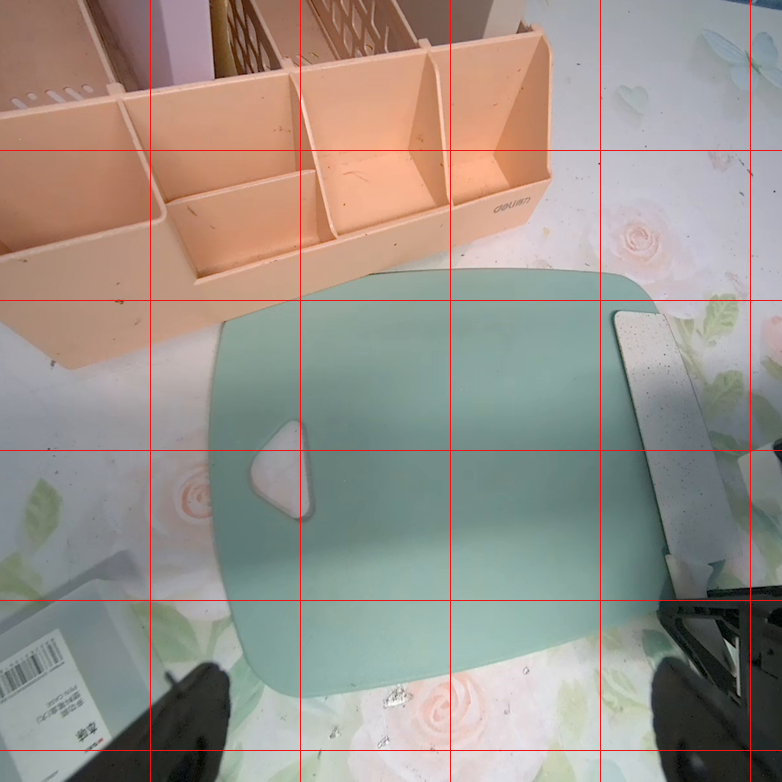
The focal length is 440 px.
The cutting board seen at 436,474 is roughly twenty-nine centimetres across.
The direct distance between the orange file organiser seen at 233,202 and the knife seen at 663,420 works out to thirty-two centimetres.
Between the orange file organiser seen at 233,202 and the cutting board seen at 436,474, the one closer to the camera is the orange file organiser.
